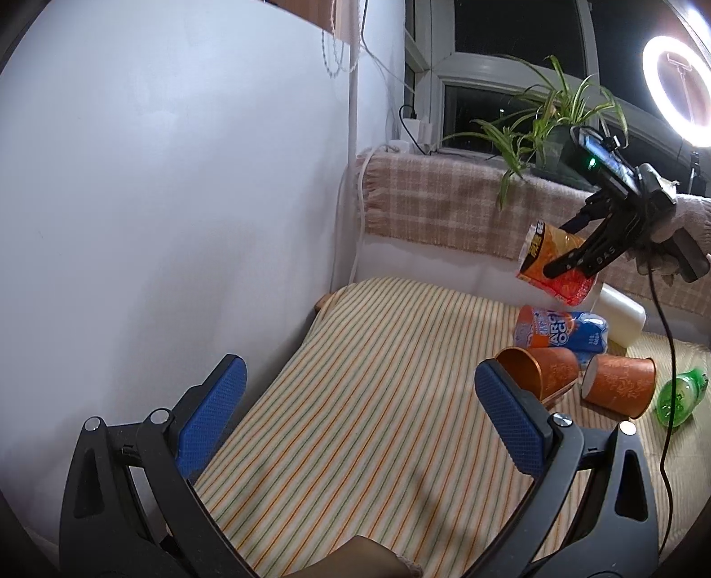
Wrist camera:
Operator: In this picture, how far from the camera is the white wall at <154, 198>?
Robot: 15.1 cm
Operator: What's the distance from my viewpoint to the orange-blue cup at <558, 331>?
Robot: 24.4 cm
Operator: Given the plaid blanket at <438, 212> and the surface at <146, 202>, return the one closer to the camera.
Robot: the surface at <146, 202>
